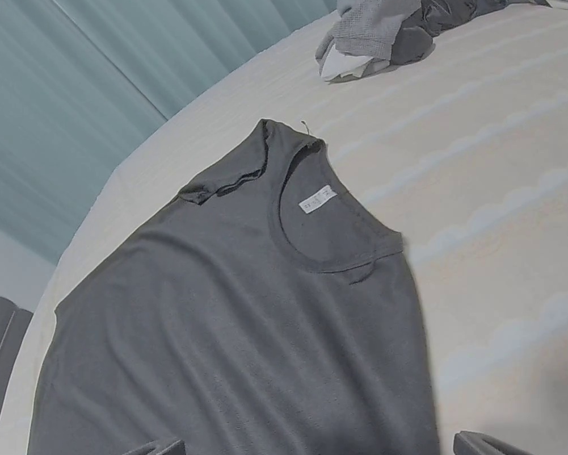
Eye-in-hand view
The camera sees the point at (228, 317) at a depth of 23 cm.
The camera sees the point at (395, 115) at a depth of 30 cm.
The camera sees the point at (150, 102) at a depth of 153 cm.
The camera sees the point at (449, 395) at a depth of 11 cm.
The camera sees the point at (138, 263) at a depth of 42 cm.
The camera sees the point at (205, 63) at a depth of 144 cm.
